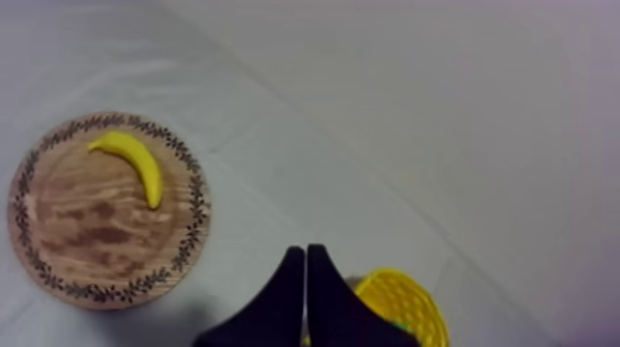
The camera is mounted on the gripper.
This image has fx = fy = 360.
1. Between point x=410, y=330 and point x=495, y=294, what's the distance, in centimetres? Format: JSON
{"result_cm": 28.0}
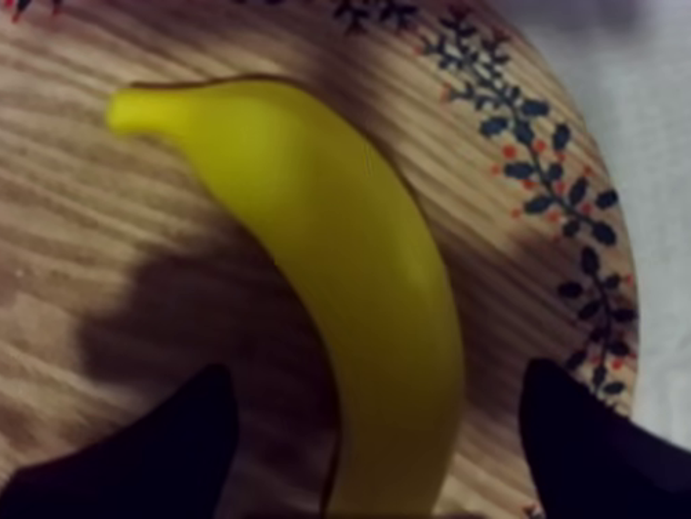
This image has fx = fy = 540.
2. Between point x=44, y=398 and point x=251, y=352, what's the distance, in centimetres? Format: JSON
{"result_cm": 7.0}
